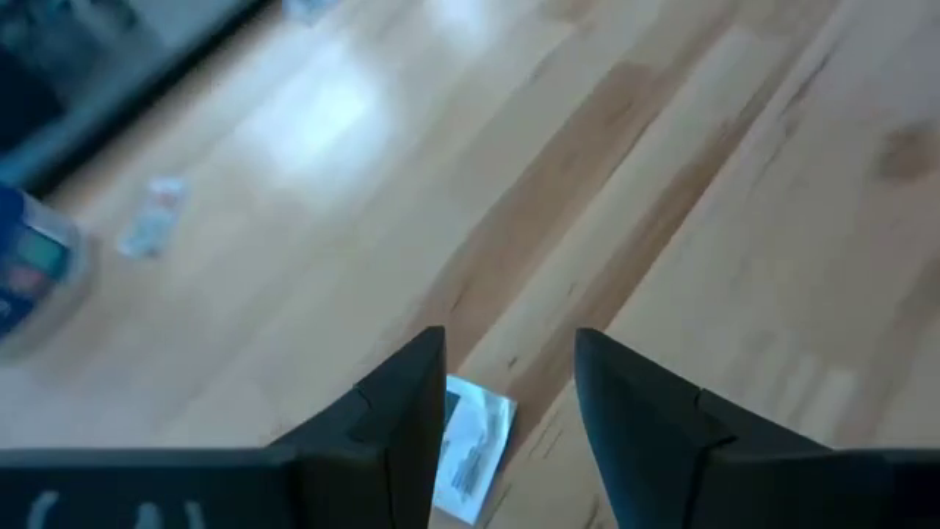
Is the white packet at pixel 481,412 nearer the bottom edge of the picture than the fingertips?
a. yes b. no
a.
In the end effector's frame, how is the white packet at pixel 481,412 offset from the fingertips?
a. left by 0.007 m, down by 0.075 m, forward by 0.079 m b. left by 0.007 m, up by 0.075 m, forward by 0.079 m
a.
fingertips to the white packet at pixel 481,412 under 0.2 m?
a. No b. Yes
b.
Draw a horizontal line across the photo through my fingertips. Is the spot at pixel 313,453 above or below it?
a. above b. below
b.
